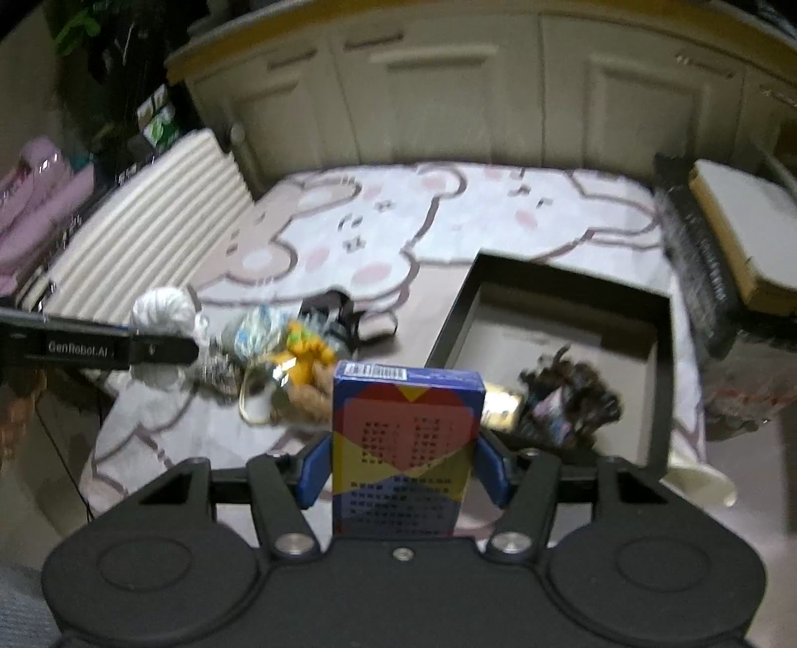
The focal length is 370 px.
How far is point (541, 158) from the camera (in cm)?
55.5
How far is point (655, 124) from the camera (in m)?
0.42
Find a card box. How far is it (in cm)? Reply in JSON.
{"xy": [406, 446], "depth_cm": 11.3}
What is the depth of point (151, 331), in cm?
19.3
